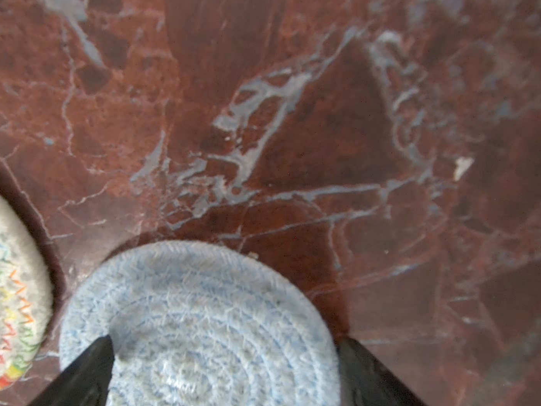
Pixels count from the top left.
<question>Compute the depth of the grey-blue coaster at 201,329 in camera coordinates. Use millimeters. Format: JSON</question>
<answer>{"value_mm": 90}</answer>
<question>The point at 491,259: less than 54 millimeters from camera? Format: JSON</question>
<answer>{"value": false}</answer>
